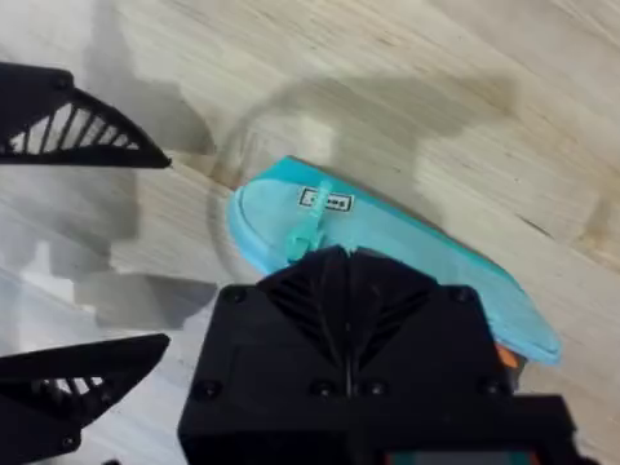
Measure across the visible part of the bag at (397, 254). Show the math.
Real size ≈ 21.6 cm
Edges: (229, 199), (528, 297)
Size in the image = √((528 − 229)² + (297 − 199)²) = 315 px
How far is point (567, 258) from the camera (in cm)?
36.2
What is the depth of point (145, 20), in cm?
32.1
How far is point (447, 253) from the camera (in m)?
0.314
